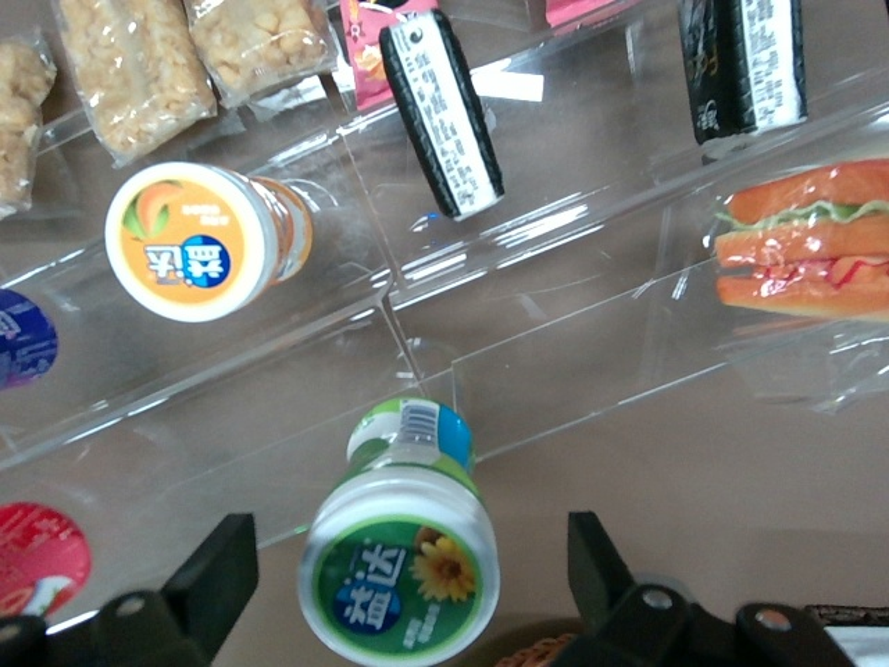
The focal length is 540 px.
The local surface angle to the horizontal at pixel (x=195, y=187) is 8°.
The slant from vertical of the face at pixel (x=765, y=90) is 81°.
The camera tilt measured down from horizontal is 78°.
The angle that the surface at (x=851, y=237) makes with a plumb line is 26°.
